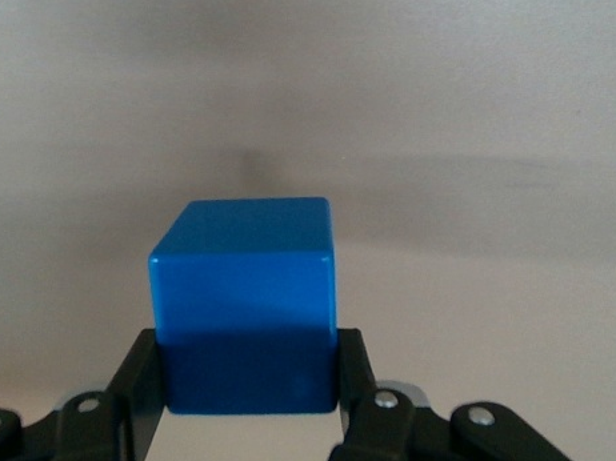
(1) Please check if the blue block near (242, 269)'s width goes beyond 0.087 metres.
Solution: No.
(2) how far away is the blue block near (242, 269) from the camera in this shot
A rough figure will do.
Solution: Approximately 14 centimetres.
